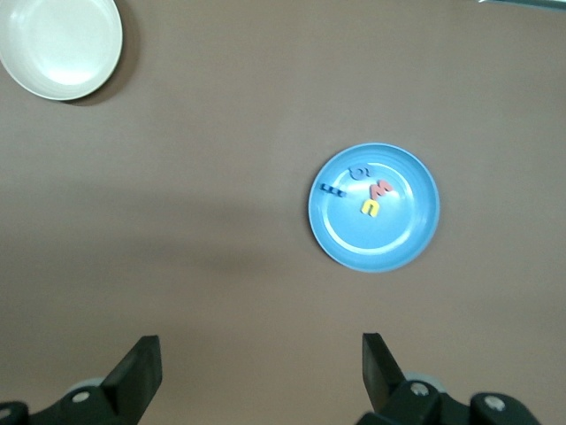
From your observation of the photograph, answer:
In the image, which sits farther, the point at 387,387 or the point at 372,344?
the point at 372,344

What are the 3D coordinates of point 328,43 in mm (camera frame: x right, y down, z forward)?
(67, -263, 526)

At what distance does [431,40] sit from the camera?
20.44 inches

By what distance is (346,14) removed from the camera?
0.521 meters

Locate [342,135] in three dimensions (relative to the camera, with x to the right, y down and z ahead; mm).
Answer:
(91, -124, 537)

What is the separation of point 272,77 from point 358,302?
0.384 m

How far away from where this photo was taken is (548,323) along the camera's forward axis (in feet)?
1.796

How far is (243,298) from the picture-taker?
56.5 centimetres

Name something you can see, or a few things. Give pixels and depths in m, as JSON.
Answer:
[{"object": "light blue plate", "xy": [389, 243], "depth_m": 0.542}, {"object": "cream plate", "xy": [60, 43], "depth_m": 0.537}]

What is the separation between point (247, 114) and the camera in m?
0.540

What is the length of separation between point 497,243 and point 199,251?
1.572ft

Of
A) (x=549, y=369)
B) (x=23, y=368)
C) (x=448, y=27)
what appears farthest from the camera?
(x=23, y=368)

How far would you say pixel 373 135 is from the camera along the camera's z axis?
0.535 meters

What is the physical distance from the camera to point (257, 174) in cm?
54.7

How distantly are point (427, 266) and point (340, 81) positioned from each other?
325mm

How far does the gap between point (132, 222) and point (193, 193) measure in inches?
4.48

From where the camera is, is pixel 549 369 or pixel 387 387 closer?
pixel 387 387

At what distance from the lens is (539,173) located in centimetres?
52.9
